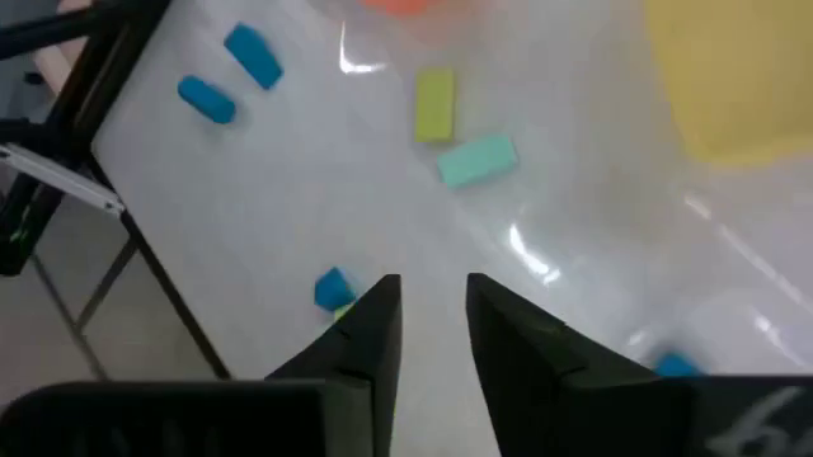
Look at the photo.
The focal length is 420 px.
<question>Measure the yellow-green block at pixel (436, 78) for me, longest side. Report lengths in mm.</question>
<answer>61 mm</answer>
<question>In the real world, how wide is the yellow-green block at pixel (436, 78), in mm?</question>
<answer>32 mm</answer>
